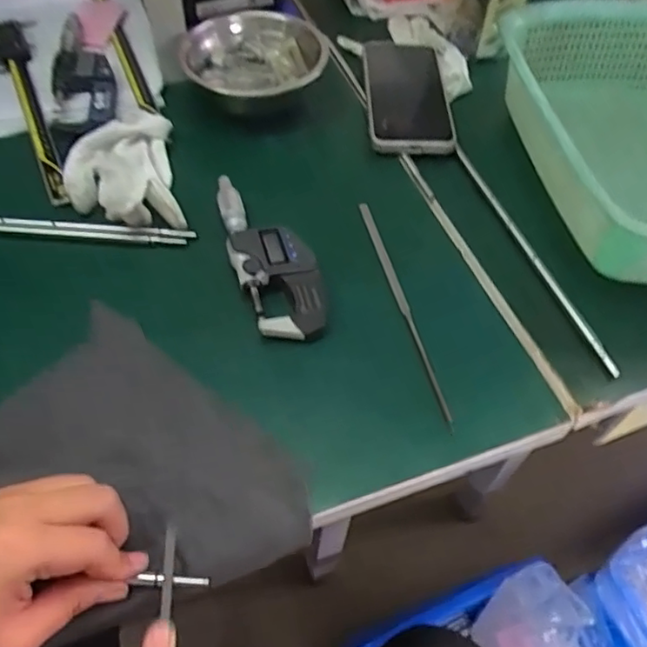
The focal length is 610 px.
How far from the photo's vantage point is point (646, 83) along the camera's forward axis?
0.586 m

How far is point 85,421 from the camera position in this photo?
1.179 ft

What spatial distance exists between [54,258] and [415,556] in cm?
84.0

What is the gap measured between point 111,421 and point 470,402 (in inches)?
9.69

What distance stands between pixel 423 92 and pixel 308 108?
0.226 m

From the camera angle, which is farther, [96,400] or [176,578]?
[96,400]

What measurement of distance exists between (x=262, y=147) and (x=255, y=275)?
177 millimetres

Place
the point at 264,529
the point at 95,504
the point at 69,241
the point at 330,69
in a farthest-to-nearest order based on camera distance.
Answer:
the point at 330,69, the point at 69,241, the point at 264,529, the point at 95,504

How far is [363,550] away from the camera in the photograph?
3.439ft

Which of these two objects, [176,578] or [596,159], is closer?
[176,578]

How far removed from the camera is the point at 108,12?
0.536 meters

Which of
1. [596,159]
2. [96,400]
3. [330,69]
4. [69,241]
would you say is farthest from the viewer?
[596,159]

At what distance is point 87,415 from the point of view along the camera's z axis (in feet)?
1.189

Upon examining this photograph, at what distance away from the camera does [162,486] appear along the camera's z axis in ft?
1.122

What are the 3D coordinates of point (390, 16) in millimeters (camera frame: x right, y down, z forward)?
(68, -311, 622)

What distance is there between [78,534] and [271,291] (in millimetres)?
199

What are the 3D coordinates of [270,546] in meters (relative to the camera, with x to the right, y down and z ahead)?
(-0.028, 0.120, 0.331)

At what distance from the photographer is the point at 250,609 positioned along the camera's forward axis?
954 mm

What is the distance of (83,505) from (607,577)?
0.675m

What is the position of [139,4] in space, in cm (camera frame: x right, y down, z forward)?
(-16.4, -28.4, 54.7)

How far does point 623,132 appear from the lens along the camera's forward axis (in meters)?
0.556

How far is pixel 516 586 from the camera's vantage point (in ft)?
2.335

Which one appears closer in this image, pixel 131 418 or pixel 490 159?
pixel 131 418
